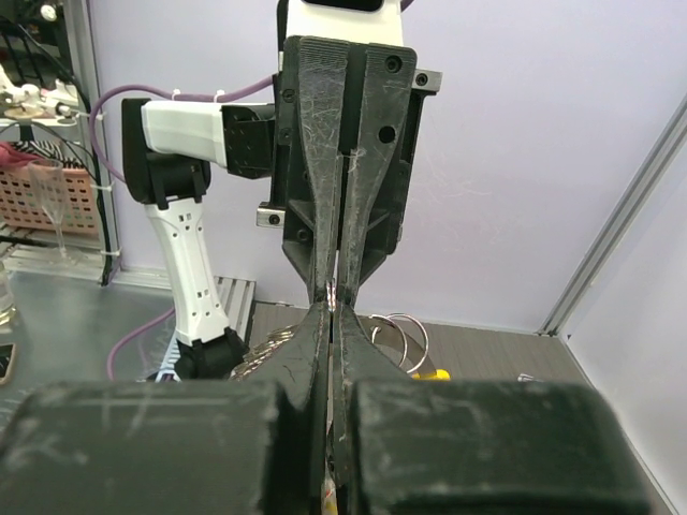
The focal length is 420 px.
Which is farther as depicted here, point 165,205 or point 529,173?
point 529,173

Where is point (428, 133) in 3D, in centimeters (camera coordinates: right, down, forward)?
(16.5, -23.3, 76.2)

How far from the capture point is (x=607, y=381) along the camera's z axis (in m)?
0.852

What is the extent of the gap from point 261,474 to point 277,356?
0.197 feet

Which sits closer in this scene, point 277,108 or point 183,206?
point 277,108

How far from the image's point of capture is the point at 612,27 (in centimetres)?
67.4

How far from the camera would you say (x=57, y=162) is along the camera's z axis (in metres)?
0.798

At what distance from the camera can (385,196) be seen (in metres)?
0.208

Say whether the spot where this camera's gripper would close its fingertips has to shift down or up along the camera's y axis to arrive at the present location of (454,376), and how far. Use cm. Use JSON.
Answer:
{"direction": "down", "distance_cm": 20.4}

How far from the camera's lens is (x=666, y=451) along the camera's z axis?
711 mm

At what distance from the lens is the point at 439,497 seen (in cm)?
3.0

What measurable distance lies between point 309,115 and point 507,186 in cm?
73.6

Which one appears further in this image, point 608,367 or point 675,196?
point 608,367

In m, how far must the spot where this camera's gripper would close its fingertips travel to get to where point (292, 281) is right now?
0.793

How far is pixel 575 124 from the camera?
75.9 centimetres

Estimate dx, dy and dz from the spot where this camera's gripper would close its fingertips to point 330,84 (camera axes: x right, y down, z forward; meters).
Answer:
(-0.001, -0.095, 0.032)

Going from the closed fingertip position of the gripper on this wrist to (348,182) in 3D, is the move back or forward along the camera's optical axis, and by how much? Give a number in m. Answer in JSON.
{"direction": "forward", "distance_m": 0.022}

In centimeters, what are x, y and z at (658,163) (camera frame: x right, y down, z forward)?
(59.8, -18.4, 77.7)

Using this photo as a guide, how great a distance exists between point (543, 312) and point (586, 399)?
42.96 inches

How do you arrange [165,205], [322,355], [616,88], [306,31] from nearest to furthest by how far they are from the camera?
[322,355]
[306,31]
[165,205]
[616,88]

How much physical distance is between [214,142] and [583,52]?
2.137ft

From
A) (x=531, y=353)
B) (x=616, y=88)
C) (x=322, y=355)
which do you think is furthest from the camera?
(x=531, y=353)

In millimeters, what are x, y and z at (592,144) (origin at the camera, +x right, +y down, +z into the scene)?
(475, -221, 780)

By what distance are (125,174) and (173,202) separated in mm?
64

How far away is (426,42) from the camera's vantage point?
68.0 cm

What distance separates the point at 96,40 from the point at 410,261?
697mm

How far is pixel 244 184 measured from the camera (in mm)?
805
